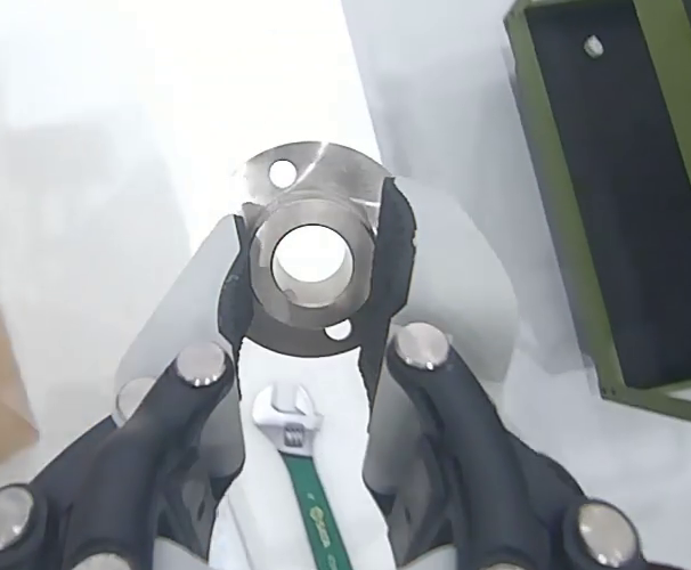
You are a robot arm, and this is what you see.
### What's farther from the viewpoint: the wrench at pixel 298,445 or pixel 593,11?
pixel 593,11

### From this vantage point, how far off is pixel 171,188 in millimetres?
367

### Judging from the image, how far is the wrench at pixel 298,445 from pixel 603,162 in millimetres?
769

### Is pixel 228,6 less than 730 millimeters from the camera? Yes or no?
Yes.

